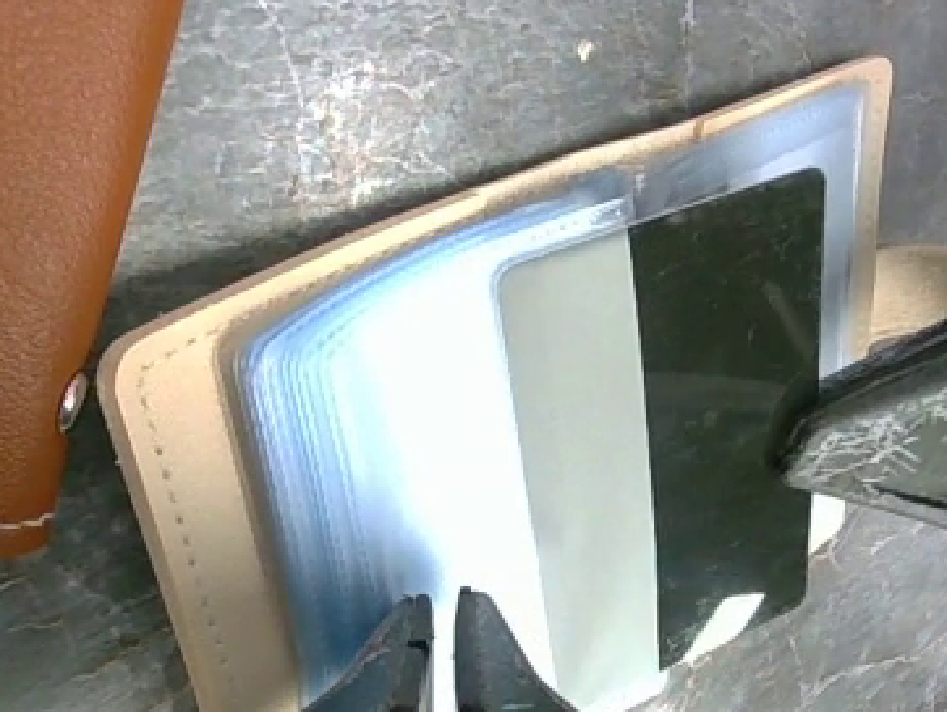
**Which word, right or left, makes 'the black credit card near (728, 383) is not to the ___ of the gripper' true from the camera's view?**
Left

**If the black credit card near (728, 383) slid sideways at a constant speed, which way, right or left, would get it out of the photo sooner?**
Right

